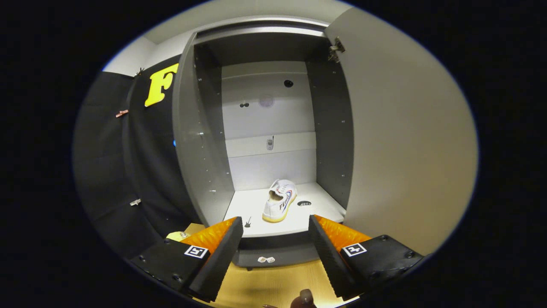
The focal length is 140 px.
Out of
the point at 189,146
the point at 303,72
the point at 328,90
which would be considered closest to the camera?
the point at 189,146

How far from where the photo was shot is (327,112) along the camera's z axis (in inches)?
15.54

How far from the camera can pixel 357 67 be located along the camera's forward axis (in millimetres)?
179

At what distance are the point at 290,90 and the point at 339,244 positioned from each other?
552mm

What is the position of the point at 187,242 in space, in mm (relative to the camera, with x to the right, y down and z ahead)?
(-73, 78, 76)

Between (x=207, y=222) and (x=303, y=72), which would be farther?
(x=303, y=72)

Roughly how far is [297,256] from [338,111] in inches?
20.94

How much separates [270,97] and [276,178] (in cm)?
35.8

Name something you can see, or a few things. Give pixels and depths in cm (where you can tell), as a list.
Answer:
- shoe cabinet [201, 140]: 28.9 cm
- wooden floor [273, 287]
- white shoe [280, 199]: 37.5 cm

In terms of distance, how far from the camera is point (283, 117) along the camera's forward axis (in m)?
0.501

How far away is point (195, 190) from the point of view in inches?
9.08

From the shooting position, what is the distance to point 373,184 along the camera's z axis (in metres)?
0.221

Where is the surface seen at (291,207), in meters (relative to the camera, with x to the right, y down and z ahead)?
(0.043, 0.167, 0.404)

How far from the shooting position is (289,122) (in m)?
0.507

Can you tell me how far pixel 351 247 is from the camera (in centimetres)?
6.7

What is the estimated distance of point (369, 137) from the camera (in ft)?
0.719

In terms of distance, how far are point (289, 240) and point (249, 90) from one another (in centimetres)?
66.5

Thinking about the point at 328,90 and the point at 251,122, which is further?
the point at 251,122
